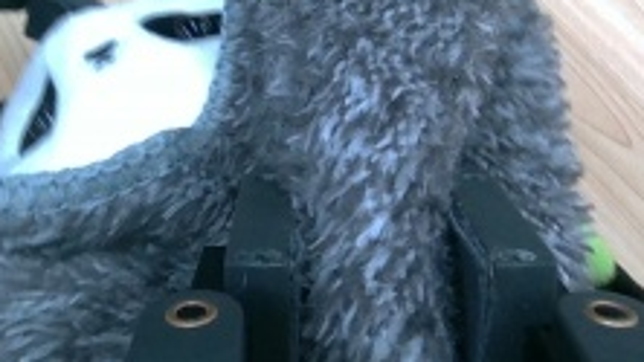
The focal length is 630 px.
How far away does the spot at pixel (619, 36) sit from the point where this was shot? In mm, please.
281 millimeters.
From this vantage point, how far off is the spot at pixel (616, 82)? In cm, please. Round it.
27 centimeters.
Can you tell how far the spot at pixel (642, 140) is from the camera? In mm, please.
259 millimeters.
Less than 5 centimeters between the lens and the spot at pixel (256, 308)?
Nope.
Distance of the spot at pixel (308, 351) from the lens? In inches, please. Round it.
3 inches.
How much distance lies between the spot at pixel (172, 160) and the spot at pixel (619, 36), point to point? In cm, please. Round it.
24 centimeters.
